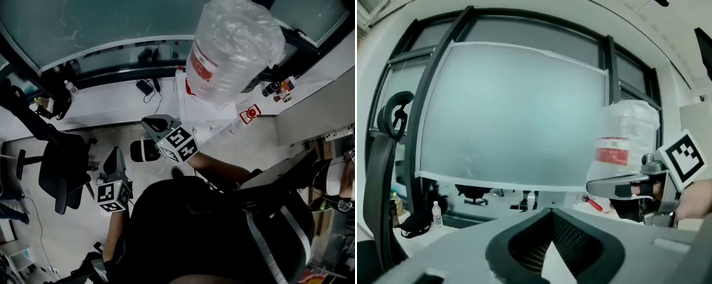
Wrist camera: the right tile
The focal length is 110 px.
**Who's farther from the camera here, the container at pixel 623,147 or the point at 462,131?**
Between the point at 462,131 and the container at pixel 623,147, the one that lies farther from the camera is the point at 462,131.

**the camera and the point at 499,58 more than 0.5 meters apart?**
yes

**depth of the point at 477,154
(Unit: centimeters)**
From the lens, the point at 477,154 is about 85.0 centimeters away.

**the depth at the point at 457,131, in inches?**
The camera sees the point at 457,131 at a depth of 33.2 inches.

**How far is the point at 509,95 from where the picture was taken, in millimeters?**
Measured from the camera, the point at 509,95 is 893 millimeters away.

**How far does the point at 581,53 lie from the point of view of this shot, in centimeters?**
The distance from the camera to the point at 581,53 is 102.5 centimeters.

